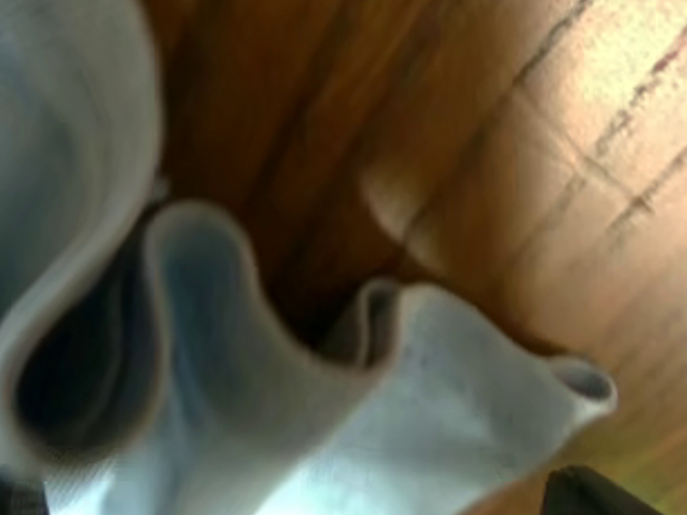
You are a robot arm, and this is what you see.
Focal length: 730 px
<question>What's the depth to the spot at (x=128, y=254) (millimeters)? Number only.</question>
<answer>77</answer>
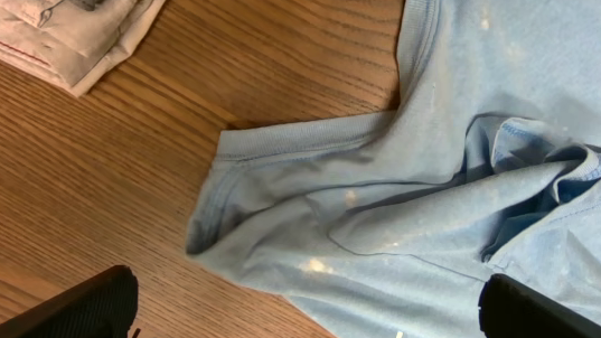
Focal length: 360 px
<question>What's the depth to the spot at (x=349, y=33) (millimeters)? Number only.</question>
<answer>210</answer>
